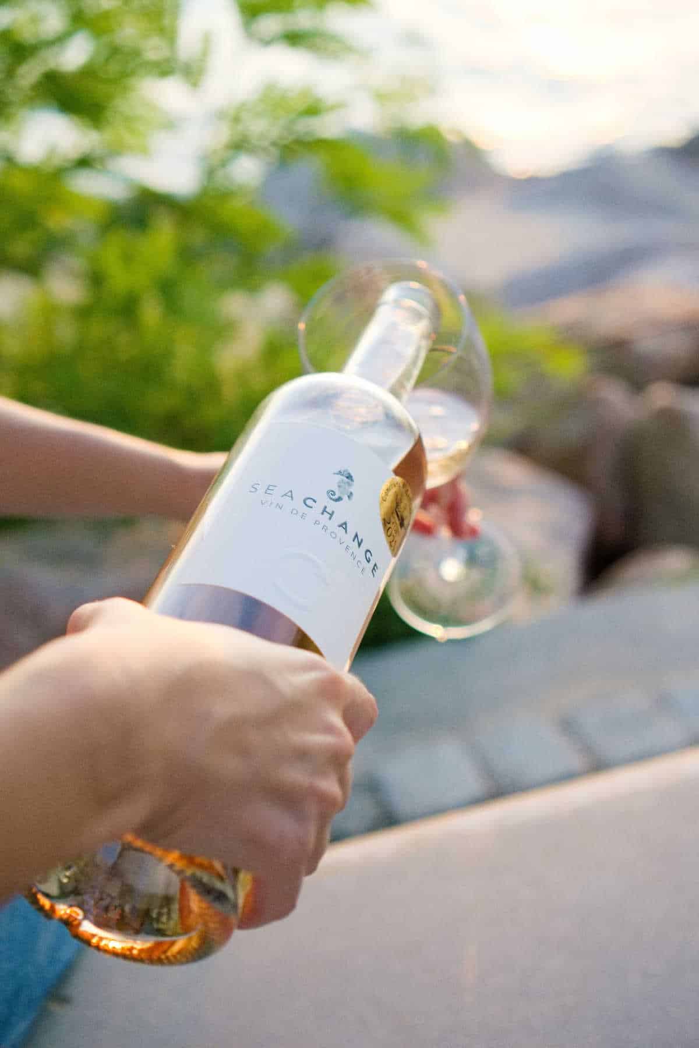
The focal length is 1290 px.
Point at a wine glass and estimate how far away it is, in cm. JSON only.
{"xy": [449, 439], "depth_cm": 59.8}
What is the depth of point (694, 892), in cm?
60.9
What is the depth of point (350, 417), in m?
0.471
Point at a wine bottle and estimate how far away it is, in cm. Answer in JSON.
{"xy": [279, 590], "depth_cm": 42.6}
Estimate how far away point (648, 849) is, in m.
0.642
